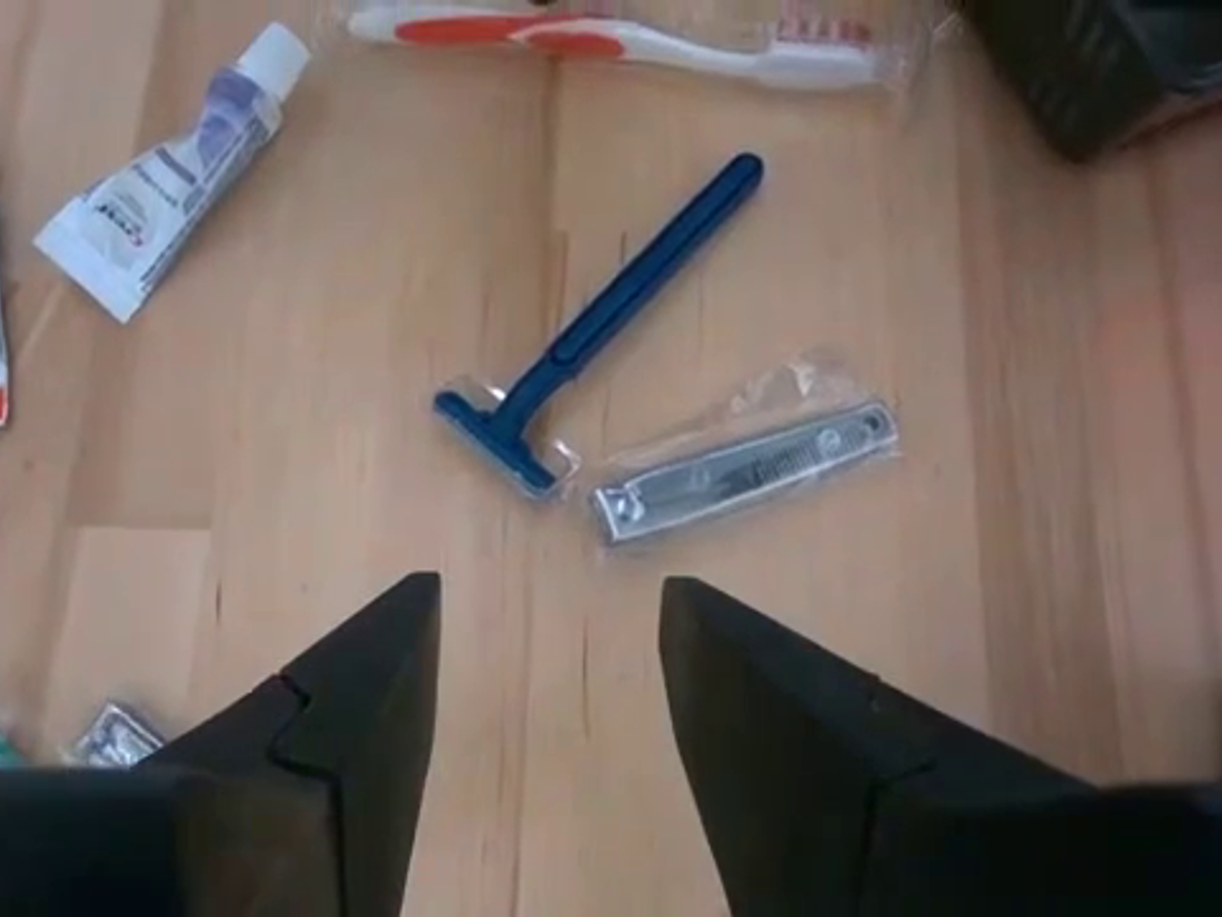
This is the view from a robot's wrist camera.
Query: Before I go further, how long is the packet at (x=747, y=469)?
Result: around 0.081 metres
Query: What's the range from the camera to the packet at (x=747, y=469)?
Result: About 0.206 metres.
